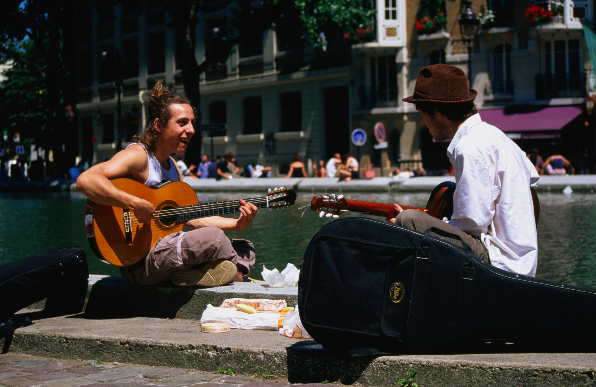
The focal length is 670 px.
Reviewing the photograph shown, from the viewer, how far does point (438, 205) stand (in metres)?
3.85

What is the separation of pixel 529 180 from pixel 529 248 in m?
0.41

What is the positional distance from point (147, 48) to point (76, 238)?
108ft

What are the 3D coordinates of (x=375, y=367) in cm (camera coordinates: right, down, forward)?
(35, 79, 303)

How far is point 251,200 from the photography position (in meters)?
4.79

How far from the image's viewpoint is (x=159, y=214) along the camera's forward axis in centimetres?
468

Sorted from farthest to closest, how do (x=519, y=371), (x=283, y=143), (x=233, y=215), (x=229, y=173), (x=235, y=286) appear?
(x=283, y=143)
(x=229, y=173)
(x=233, y=215)
(x=235, y=286)
(x=519, y=371)

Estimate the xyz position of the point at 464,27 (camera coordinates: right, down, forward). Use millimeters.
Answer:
(7299, -7296, 29266)

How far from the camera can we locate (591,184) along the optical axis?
1925 centimetres

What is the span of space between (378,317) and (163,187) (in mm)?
2293

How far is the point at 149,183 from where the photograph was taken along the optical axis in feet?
15.5

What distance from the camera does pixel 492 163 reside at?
126 inches

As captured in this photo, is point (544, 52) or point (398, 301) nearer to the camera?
point (398, 301)

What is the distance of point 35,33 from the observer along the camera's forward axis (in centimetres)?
3188

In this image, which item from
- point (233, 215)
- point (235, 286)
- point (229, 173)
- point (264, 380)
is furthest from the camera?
point (229, 173)

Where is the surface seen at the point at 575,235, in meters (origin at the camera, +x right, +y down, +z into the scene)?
(4.03, 0.60, 9.66)

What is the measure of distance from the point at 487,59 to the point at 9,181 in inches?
962

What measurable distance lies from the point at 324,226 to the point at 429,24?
98.7ft

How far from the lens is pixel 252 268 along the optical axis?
681cm

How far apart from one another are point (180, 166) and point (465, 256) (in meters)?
24.5

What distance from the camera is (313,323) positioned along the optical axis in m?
3.06

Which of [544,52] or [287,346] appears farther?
[544,52]

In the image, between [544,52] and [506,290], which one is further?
[544,52]
